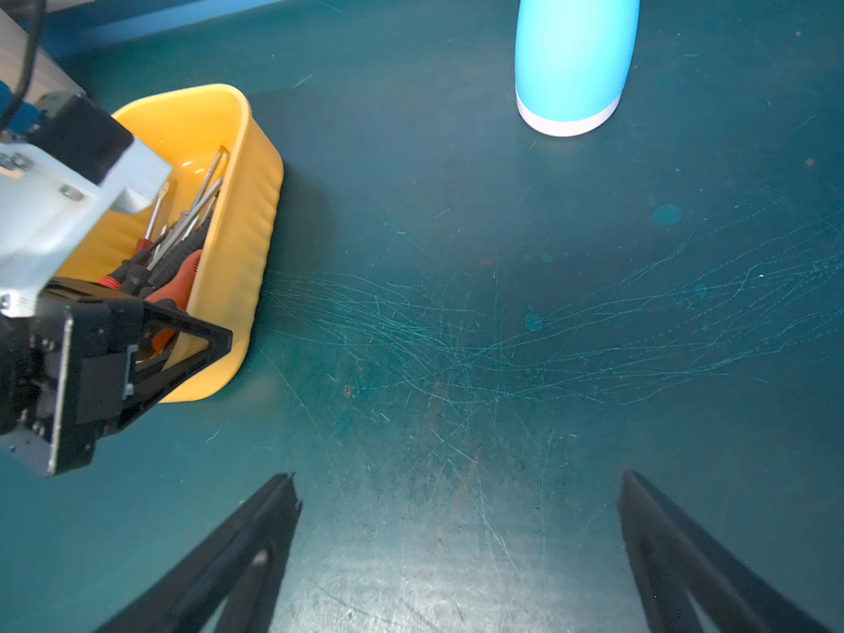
Measured against the claw, the blue spray bottle @ [575, 67] lies right.
Centering the claw on the box @ [240, 220] means moving it 162 mm to the left and 21 mm up.
In the wrist camera image, pointing straight at the blue spray bottle @ [575, 67] requires the gripper to move up.
The side offset from the fingertips to the orange-handled screwdriver @ [176, 288] works out to 198 mm to the left.
